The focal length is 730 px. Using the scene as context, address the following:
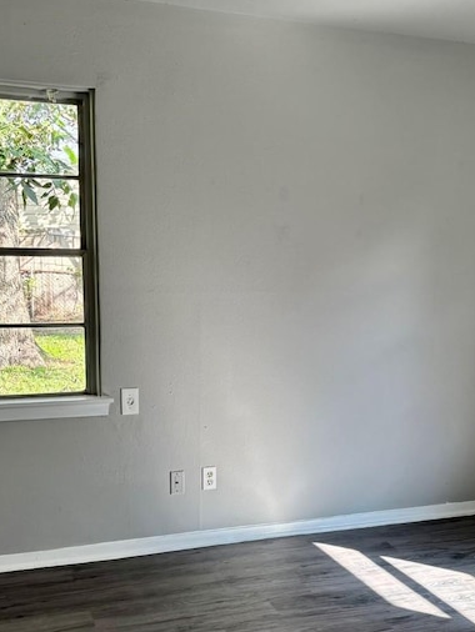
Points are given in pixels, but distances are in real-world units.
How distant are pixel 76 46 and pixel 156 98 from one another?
0.38 meters

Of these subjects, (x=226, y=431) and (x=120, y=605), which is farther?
(x=226, y=431)

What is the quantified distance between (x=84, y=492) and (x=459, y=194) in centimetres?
246

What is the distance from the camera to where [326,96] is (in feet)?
12.0

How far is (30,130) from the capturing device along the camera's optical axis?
3.29 meters

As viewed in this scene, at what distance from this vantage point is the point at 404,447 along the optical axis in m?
3.93

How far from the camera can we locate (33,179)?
10.8ft

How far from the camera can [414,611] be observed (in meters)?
2.90

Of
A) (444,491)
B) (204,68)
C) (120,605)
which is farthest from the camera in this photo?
(444,491)

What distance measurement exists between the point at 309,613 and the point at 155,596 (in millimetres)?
654

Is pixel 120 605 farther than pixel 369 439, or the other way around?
pixel 369 439

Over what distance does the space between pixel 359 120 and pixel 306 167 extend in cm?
37

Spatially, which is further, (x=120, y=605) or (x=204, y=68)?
(x=204, y=68)

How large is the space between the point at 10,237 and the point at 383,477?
7.35ft

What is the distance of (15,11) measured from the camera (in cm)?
317

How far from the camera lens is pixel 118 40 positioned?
331 cm

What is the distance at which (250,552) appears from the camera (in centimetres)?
348

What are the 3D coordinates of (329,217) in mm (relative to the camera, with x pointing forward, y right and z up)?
(3698, 455, 477)

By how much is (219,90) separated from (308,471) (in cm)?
190

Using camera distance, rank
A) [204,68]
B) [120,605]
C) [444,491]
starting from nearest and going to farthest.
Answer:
[120,605] < [204,68] < [444,491]

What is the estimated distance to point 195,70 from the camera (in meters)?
3.43

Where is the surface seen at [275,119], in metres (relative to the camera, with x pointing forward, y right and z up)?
(3.58, 0.18, 0.91)

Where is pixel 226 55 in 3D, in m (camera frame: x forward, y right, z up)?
(3.48, -0.05, 1.17)
